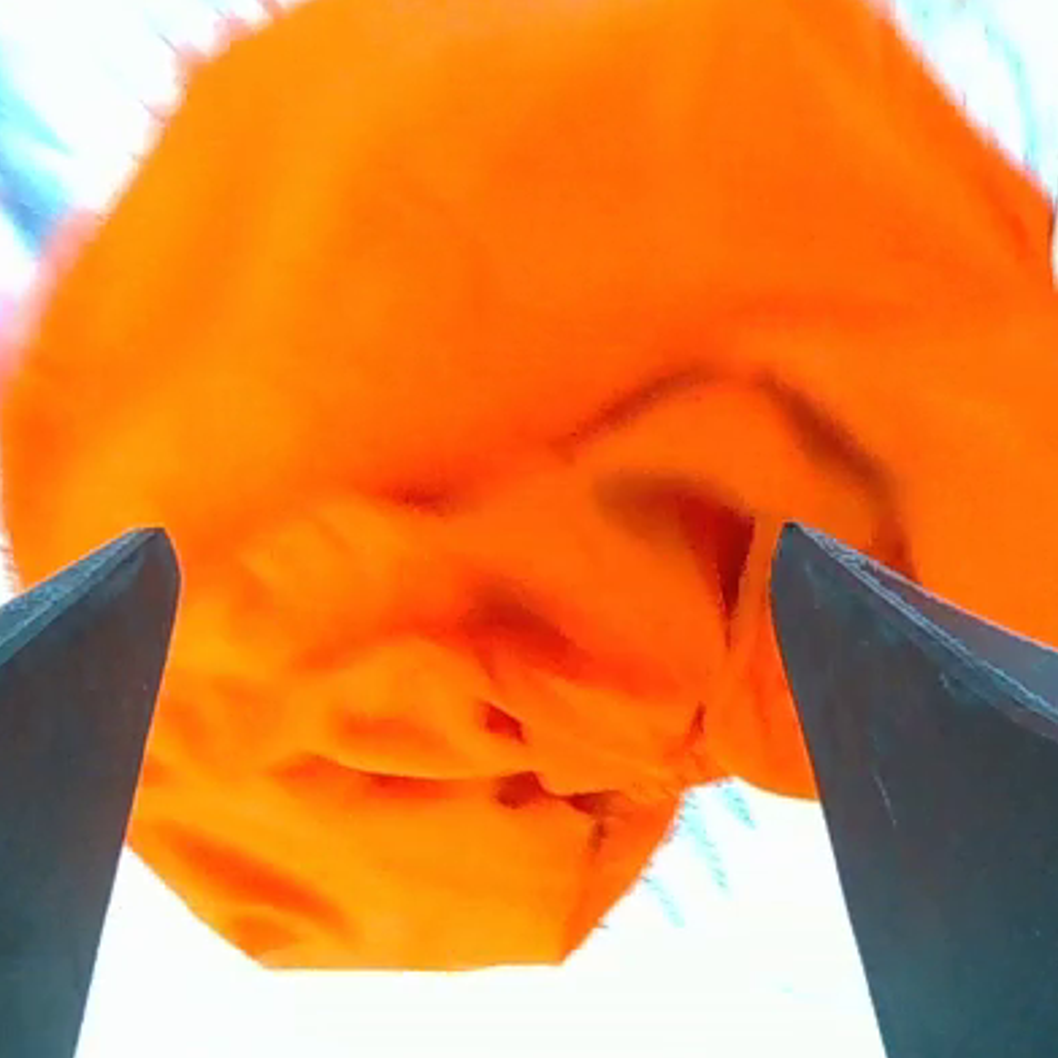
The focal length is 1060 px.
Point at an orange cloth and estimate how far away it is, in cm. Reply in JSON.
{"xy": [577, 255], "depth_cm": 23.0}
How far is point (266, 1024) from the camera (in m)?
0.32
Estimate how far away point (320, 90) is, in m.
0.24
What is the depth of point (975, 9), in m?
0.30
